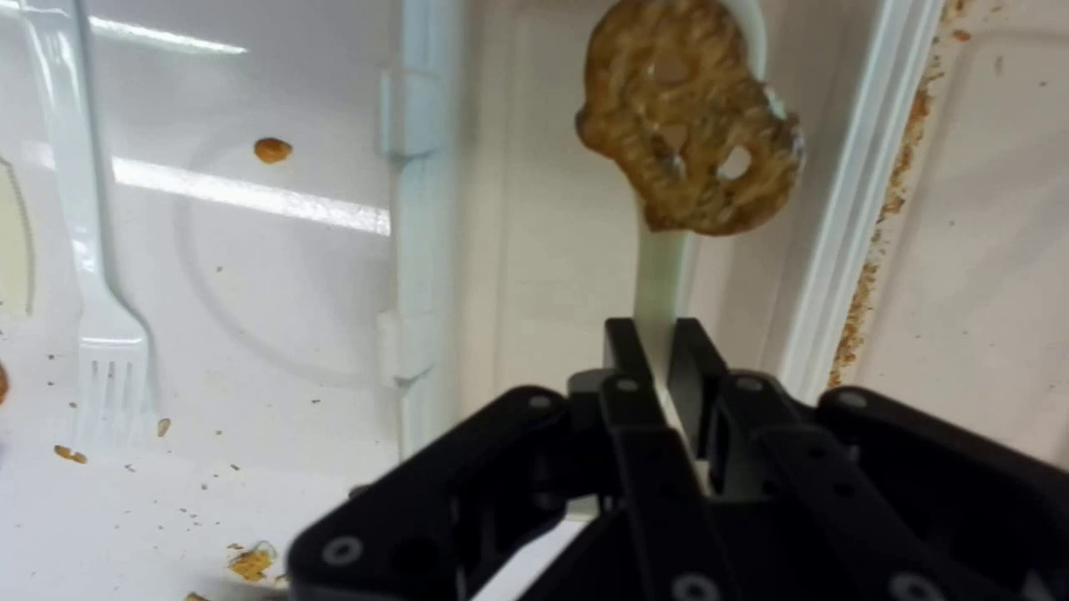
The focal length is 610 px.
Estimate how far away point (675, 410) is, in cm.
16.3
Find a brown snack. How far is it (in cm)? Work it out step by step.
Location: (677, 109)
Endpoints: (615, 160), (750, 74)
Size in the image = √((750 - 615)² + (160 - 74)²) = 160 px
True size ≈ 3.4 cm
Distance = focal length · true size / size in the image = 610 · 3.4 / 160 = 13.0 cm
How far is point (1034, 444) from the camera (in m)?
0.282
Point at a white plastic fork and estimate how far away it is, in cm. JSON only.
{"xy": [113, 336], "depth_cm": 24.8}
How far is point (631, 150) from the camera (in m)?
0.140
